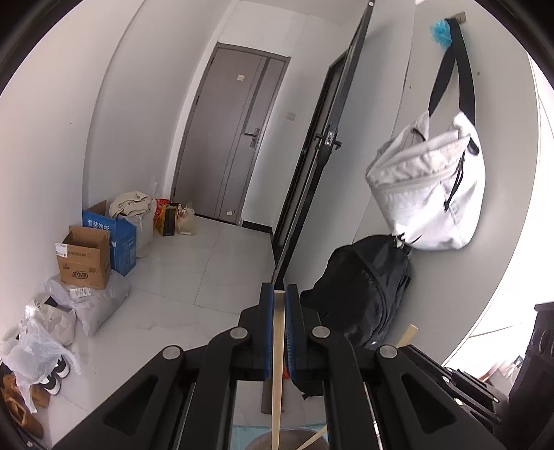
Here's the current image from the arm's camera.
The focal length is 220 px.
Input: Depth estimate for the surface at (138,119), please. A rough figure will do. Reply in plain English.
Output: From where the picture was taken, the surface at (138,119) is about 117 cm away.
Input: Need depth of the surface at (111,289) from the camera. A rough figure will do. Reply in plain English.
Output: The estimated depth of the surface at (111,289) from the camera is 79 cm.
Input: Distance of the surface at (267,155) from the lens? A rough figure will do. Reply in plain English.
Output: The scene depth at the surface at (267,155) is 224 cm.
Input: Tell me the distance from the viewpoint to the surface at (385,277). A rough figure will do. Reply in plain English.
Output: From where the picture was taken, the surface at (385,277) is about 40 cm away.
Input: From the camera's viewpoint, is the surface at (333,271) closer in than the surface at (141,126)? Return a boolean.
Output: True
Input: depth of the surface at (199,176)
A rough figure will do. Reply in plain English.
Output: The surface at (199,176) appears at a camera distance of 226 cm.
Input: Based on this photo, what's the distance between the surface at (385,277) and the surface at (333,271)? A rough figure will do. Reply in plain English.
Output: Measured point to point, the surface at (385,277) and the surface at (333,271) are 14 cm apart.
